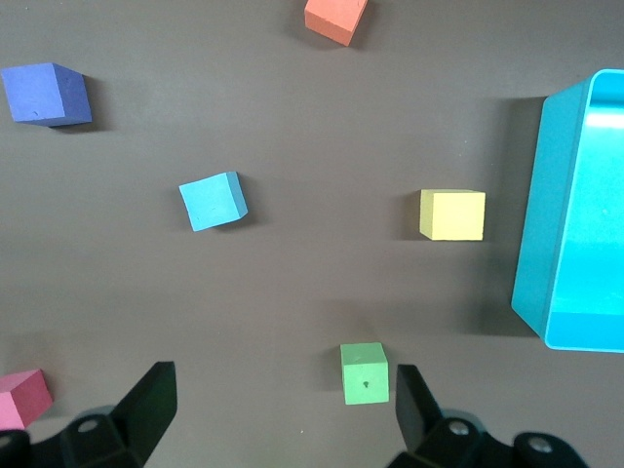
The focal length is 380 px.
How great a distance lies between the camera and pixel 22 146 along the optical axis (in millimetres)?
508

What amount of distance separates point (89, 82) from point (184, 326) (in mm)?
358

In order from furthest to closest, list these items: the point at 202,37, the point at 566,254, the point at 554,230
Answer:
the point at 566,254 > the point at 202,37 > the point at 554,230

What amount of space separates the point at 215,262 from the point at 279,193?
5.31 inches

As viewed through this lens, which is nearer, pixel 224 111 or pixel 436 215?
pixel 436 215

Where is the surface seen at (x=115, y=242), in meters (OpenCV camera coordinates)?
(-0.283, 0.010, 0.533)

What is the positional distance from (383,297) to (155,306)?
0.33 m

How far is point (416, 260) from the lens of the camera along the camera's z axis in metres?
0.54

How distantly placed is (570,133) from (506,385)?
379 millimetres

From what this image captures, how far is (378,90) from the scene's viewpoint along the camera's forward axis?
495mm

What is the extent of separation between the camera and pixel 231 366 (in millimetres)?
569

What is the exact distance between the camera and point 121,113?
50.0 cm

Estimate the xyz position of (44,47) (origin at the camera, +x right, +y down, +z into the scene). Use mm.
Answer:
(-350, -244, 484)

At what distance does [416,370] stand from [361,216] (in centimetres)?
39.7

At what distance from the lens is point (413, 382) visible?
0.13m

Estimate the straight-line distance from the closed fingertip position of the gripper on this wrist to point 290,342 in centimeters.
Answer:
41.2

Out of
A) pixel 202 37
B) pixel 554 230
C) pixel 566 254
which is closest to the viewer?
pixel 554 230

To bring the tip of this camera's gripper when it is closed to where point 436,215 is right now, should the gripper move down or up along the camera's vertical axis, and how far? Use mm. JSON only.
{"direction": "up", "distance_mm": 84}

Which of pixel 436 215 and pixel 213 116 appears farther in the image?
pixel 213 116

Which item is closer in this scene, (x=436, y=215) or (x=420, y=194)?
(x=436, y=215)

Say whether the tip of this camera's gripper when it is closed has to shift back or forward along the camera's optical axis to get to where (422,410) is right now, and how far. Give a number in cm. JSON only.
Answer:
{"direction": "back", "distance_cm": 4.9}

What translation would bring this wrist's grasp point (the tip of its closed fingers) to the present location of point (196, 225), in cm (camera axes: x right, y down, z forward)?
(-13.6, -7.2, 30.4)

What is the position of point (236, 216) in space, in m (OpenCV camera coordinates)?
(-0.096, -0.023, 0.463)

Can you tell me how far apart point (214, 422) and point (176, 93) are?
0.49m

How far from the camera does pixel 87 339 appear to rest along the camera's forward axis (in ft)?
1.84

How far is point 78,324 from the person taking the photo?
55.6cm

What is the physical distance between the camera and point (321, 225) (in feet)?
1.74
